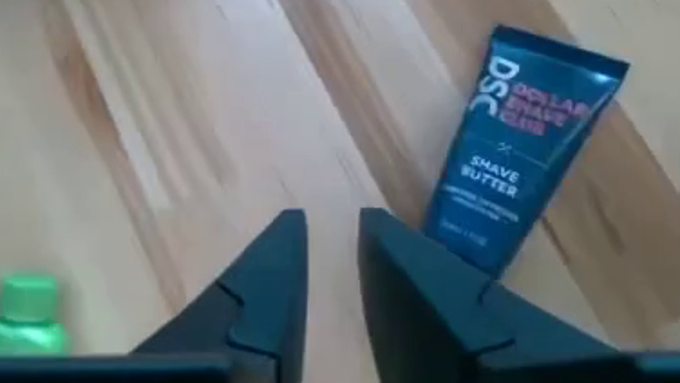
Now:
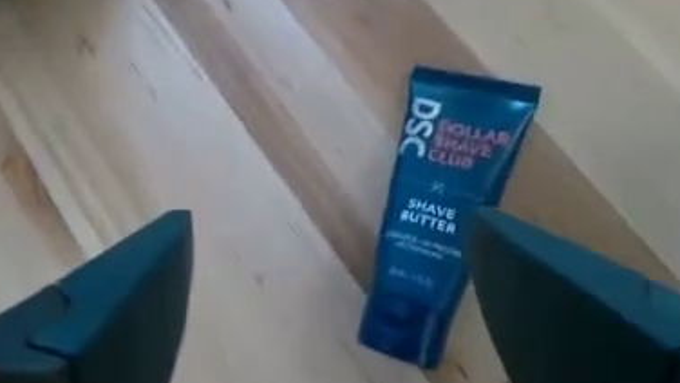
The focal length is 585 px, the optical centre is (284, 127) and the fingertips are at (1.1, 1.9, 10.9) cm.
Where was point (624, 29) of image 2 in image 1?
out of view
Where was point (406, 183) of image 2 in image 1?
[471, 139]
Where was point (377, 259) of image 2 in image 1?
[429, 209]
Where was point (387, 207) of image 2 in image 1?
[448, 160]
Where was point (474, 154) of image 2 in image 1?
[547, 121]
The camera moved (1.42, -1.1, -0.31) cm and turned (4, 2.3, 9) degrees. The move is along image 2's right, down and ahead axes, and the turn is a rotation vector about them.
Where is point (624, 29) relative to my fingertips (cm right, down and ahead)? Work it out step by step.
In image 1: out of view, so can't triangulate
Estimated depth ≈ 20.8 cm
Right of the camera = (x - centre x) * depth / focal length = (624 - 284) * 20.8 / 585 = 12.1 cm
Down from the camera = (y - centre y) * depth / focal length = (29 - 127) * 20.8 / 585 = -3.5 cm
Offset = (right, down, depth) - fingertips = (12.1, -3.5, 20.8) - (1.1, 1.9, 10.9) = (11.0, -5.4, 9.9) cm
Would closing now pinch that exact spot? no
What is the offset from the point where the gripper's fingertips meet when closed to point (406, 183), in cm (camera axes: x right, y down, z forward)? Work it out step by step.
In image 1: (471, 139)
Lens distortion: small
With the camera's turn undone = (471, 139) rotated by (-4, -2.3, -9) degrees = (449, 152)
Parallax in x = 449 - 406 = 43 px
Pixels from centre = 449 - 284 = 165 px
Depth = (focal length * move right - pixels from centre * move ahead) / parallax = (585 * 1.42 - 165 * (-0.31)) / 43 = (830.7 - (-51.15)) / 43 = 881.85 / 43 = 20.5 cm
Right of the camera = (x - centre x) * depth / focal length = (406 - 284) * 20.5 / 585 = 4.3 cm
Down from the camera = (y - centre y) * depth / focal length = (183 - 127) * 20.5 / 585 = 2.0 cm
Offset = (right, down, depth) - fingertips = (4.3, 2.0, 20.5) - (1.1, 1.9, 10.9) = (3.2, 0.1, 9.6) cm
Would closing now pinch that exact spot? no
